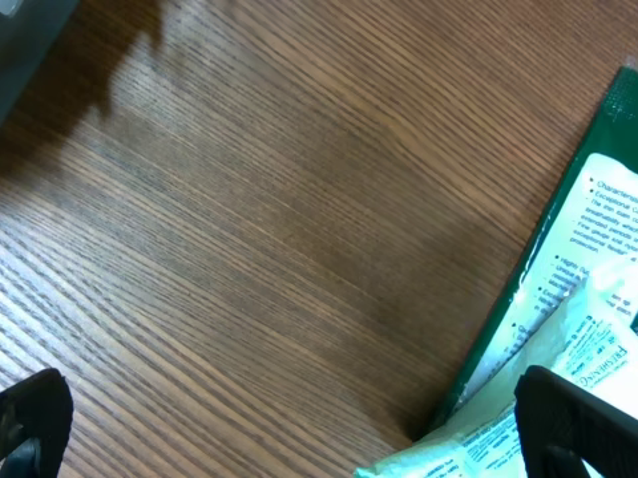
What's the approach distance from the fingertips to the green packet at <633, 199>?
95 mm
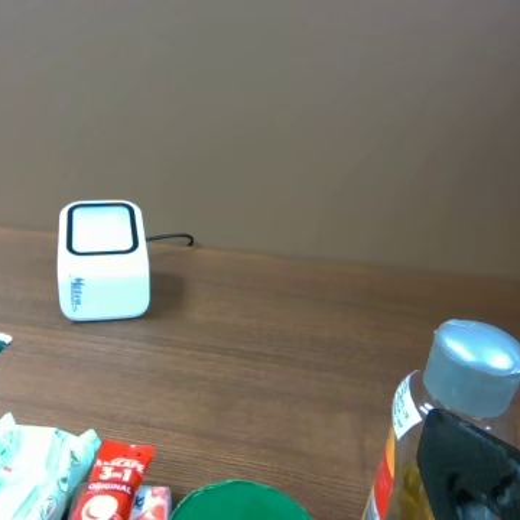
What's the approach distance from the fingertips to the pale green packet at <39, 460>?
124 mm
